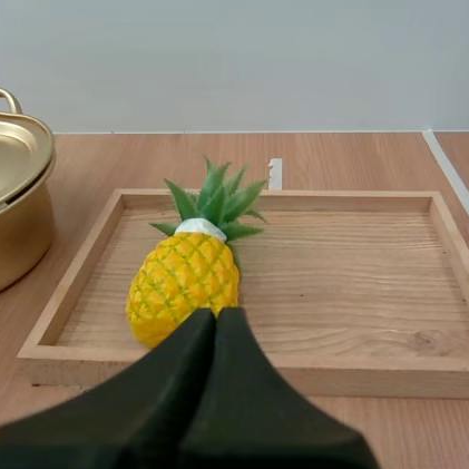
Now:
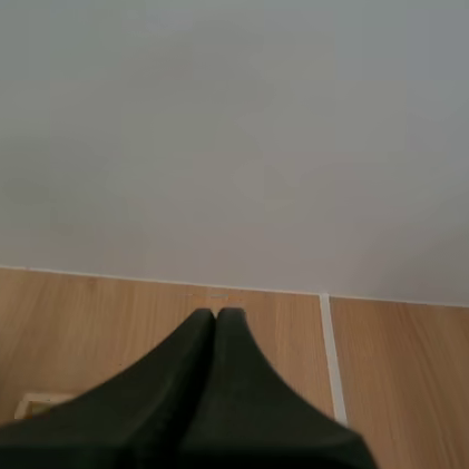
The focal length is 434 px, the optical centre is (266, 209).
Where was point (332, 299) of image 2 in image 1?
[437, 133]
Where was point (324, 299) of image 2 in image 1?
[428, 133]
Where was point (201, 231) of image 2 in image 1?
[284, 41]
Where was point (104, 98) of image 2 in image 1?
out of view
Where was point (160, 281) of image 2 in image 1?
[246, 131]
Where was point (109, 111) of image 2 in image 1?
out of view
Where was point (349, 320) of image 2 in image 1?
[461, 145]
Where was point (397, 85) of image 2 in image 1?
out of view
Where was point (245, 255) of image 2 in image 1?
[334, 75]
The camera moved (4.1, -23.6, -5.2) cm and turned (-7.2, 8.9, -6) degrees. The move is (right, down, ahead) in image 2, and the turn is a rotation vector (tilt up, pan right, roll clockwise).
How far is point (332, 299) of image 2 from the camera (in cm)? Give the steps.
In image 1: (437, 133)
Lens distortion: small
Without the rotation = (437, 133) rotated by (7.2, -8.9, 6) degrees = (376, 95)
Disparity in y = 95 - 299 = -204 px
Pixels from centre = 95 - 209 = -114 px
Depth = (focal length * move down - pixels from centre * move ahead) / disparity = (434 * (-23.6) - (-114) * (-5.2)) / (-204) = (-10242.4 - 592.8) / (-204) = -10835.2 / (-204) = 53.1 cm
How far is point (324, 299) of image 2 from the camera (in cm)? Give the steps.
In image 1: (428, 133)
Lens distortion: small
Without the rotation = (428, 133) rotated by (7.2, -8.9, 6) degrees = (368, 94)
Disparity in y = 94 - 299 = -205 px
Pixels from centre = 94 - 209 = -115 px
Depth = (focal length * move down - pixels from centre * move ahead) / disparity = (434 * (-23.6) - (-115) * (-5.2)) / (-205) = (-10242.4 - 598) / (-205) = -10840.4 / (-205) = 52.9 cm
